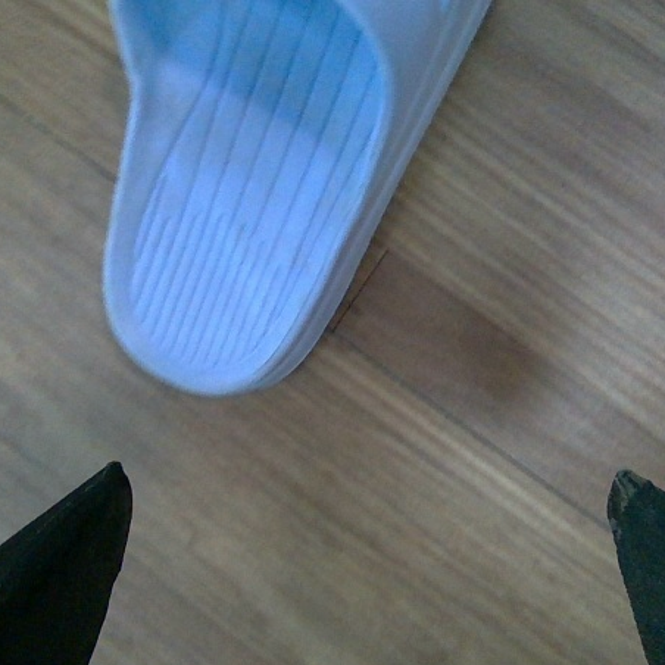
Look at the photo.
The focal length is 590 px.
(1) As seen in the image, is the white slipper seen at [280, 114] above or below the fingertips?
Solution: above
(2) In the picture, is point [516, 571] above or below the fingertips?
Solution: below
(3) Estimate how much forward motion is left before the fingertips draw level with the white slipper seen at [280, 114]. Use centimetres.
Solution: 10.6
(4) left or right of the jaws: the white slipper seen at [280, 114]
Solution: left
